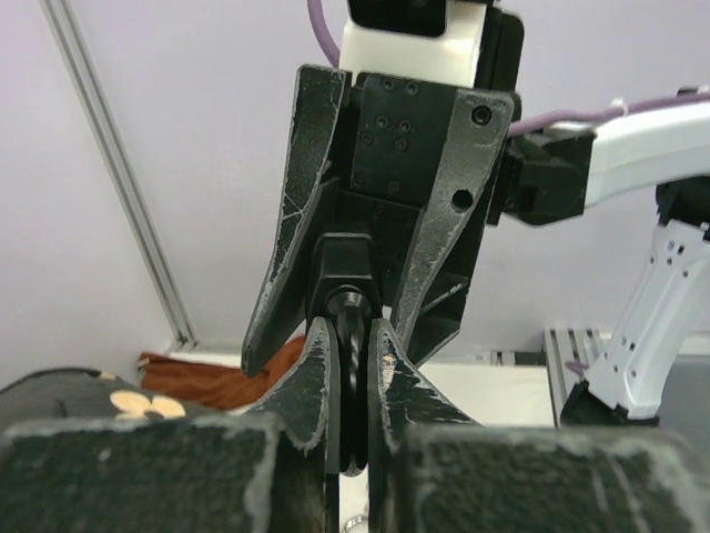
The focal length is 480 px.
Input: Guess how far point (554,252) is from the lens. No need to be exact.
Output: Around 30 inches
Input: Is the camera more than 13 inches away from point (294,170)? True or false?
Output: False
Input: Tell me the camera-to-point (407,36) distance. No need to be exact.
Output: Around 8 inches
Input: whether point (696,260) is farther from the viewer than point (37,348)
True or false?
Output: False
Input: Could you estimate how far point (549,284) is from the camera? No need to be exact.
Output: Around 31 inches
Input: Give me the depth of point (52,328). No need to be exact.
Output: Around 29 inches
